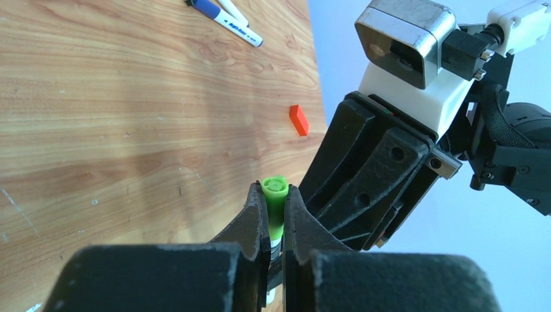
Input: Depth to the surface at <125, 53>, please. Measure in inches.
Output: around 7.2 inches
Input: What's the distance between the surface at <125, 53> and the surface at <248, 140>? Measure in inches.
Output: around 6.2 inches
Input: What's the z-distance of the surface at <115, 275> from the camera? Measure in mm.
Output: around 32 millimetres
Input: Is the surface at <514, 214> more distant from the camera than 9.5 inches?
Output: yes
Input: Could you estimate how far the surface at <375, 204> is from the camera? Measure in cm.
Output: around 17.1 centimetres
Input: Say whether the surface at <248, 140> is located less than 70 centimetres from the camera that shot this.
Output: yes
